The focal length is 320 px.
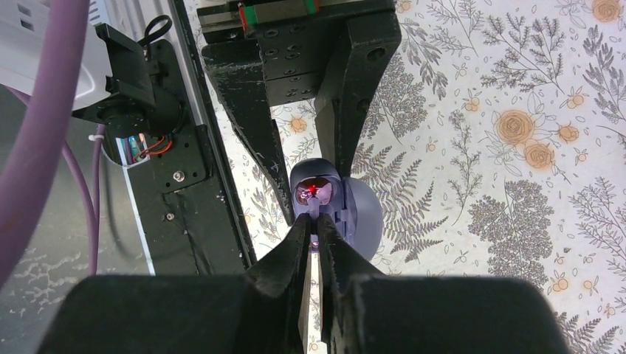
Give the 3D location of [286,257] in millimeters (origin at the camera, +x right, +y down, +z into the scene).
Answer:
(-8, 22, 90)

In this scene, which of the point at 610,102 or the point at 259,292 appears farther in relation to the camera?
the point at 610,102

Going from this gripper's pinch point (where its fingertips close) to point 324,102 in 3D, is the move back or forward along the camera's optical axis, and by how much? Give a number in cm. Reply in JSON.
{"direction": "forward", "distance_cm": 3.3}

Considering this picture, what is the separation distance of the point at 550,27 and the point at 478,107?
0.387ft

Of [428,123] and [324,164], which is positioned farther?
[428,123]

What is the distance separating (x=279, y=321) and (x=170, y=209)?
40.6 centimetres

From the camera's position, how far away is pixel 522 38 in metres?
0.360

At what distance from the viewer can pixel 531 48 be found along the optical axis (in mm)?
358

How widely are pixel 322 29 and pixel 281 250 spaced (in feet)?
0.292

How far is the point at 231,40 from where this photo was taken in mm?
125

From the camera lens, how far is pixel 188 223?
0.410 metres

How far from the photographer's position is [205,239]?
1.331 ft

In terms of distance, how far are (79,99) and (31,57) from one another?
0.150 feet

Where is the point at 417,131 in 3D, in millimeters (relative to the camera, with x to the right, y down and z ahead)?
(119, -57, 373)

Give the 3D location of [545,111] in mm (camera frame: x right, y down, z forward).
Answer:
(256, -77, 352)

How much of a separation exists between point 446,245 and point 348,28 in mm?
306

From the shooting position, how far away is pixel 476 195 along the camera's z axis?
36.0 centimetres

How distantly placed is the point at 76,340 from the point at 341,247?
76 mm

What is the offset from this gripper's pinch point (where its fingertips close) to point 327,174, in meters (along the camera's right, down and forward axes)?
(0.007, -0.021, 0.015)

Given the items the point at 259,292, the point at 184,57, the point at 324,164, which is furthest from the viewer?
the point at 184,57

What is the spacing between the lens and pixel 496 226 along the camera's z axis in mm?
355

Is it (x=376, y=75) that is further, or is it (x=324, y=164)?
(x=324, y=164)

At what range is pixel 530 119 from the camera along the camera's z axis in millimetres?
354

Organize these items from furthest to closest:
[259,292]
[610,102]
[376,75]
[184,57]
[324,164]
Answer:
[184,57]
[610,102]
[324,164]
[376,75]
[259,292]

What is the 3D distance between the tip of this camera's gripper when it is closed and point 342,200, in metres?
0.020

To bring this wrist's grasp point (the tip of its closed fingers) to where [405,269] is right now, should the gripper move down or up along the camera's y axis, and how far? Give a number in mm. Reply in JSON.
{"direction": "down", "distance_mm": 85}

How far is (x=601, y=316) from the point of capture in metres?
0.335
